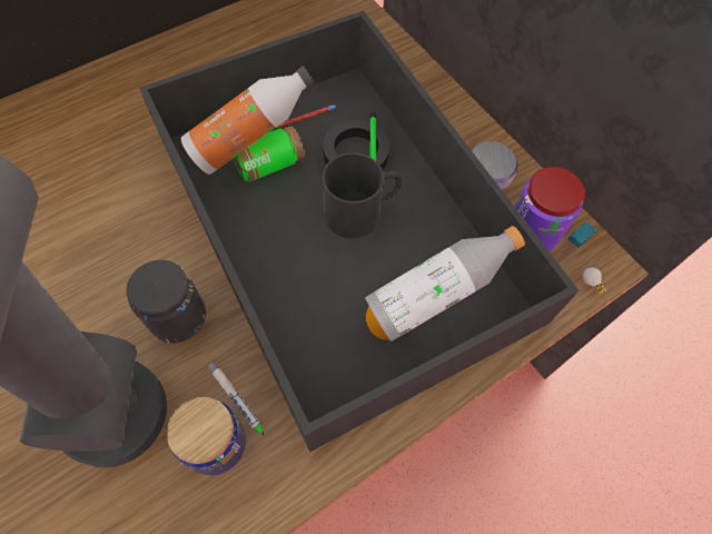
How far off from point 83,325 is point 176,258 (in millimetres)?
164

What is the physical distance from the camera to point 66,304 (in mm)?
849

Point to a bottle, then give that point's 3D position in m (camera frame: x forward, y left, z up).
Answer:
(441, 282), at (0.716, -0.108, -0.019)

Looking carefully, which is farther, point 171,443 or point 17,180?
point 171,443

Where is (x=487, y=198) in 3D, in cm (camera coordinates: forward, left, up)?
(84.2, -19.6, 10.2)

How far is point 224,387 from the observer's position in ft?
2.584

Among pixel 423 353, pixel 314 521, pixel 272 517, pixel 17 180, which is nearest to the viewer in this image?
pixel 17 180

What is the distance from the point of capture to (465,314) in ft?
2.802

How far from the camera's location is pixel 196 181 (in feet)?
3.120

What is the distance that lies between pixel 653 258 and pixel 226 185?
81.0 cm

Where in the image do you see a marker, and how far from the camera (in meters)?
[235, 397], 0.779 meters

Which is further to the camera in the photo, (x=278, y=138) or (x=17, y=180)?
(x=278, y=138)

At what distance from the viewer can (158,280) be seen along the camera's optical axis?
0.749 metres

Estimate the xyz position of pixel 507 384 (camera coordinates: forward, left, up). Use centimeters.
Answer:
(171.8, -46.0, -35.6)

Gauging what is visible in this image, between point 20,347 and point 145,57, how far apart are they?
2.625 ft

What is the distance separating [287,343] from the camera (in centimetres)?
82.6

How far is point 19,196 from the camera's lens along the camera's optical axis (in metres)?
0.381

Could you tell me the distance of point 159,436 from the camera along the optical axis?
765mm

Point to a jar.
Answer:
[551, 204]

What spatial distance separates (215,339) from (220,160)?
272mm
